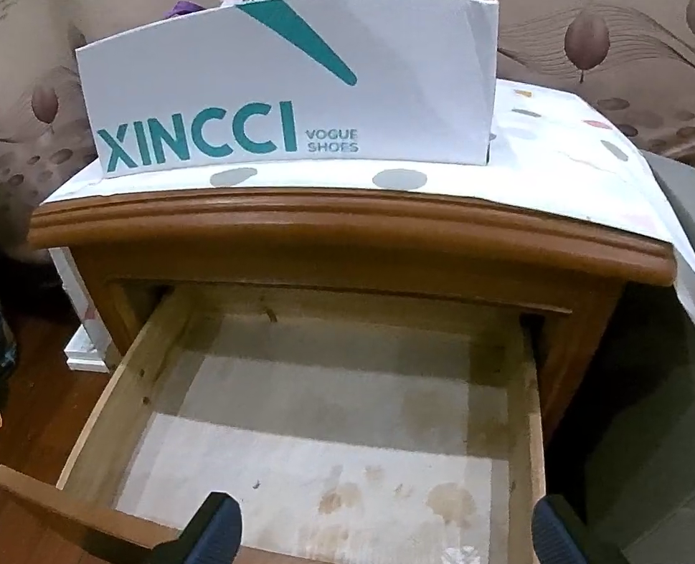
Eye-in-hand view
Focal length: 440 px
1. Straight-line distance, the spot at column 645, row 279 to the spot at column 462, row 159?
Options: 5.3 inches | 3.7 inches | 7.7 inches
5.3 inches
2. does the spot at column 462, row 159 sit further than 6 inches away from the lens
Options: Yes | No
Yes
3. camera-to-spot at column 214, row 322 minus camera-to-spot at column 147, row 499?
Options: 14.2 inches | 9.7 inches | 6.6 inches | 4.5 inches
6.6 inches
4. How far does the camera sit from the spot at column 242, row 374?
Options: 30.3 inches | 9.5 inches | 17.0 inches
17.0 inches
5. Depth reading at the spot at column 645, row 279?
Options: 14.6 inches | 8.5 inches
8.5 inches
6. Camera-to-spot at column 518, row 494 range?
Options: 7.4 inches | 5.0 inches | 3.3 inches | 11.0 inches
11.0 inches
